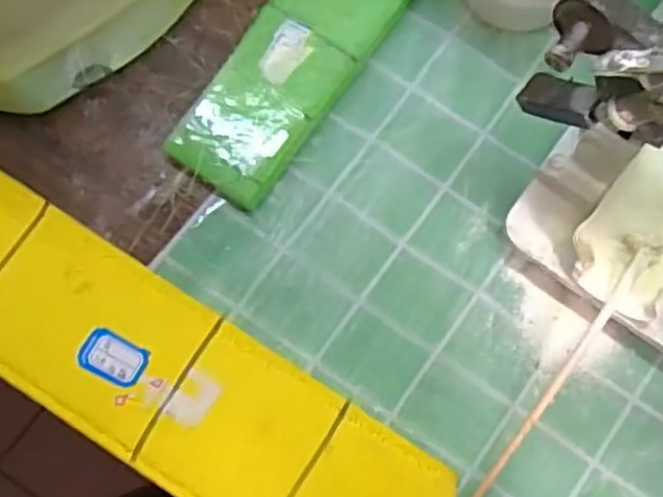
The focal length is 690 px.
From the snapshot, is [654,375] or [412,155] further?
[412,155]

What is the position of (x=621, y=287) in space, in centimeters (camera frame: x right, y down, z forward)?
(14.1, 1.9, 31.9)

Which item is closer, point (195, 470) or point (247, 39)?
point (195, 470)

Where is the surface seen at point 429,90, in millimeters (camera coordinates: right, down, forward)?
(56, -86, 391)

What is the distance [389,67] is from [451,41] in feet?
0.130

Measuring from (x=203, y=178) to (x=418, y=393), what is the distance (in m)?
0.159

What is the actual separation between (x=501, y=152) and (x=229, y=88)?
147mm

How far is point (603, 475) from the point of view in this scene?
31.9cm

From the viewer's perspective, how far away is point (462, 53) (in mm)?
396

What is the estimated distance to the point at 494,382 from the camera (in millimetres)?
338

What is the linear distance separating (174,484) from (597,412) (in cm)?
20.9

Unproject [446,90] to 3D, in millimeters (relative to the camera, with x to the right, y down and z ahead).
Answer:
(66, -86, 392)

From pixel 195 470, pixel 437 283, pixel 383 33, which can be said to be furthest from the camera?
pixel 383 33

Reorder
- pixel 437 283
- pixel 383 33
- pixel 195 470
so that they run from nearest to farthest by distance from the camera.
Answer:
1. pixel 195 470
2. pixel 437 283
3. pixel 383 33

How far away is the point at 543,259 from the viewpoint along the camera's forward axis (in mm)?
332

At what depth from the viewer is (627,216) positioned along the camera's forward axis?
34.0 centimetres

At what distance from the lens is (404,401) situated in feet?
1.108

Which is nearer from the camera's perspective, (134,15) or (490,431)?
(490,431)

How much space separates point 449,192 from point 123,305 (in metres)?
0.175

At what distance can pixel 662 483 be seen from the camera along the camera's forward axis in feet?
1.039

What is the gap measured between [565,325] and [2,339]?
0.278m

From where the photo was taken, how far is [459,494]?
0.321 metres

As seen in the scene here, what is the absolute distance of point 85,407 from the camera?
333 millimetres
